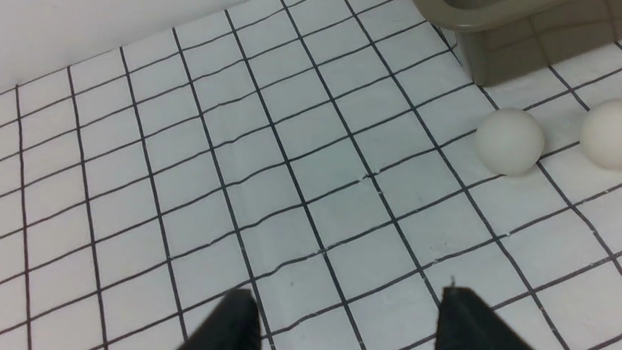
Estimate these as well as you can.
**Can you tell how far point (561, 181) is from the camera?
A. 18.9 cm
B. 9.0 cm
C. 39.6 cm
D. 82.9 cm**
C

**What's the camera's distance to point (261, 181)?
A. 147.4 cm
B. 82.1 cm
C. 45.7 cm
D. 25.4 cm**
C

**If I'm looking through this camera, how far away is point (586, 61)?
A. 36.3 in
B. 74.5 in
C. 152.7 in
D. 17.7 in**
D

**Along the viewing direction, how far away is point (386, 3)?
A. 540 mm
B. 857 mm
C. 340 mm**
A

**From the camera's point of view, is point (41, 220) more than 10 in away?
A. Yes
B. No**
A

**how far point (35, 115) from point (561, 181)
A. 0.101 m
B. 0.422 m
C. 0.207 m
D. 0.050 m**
B

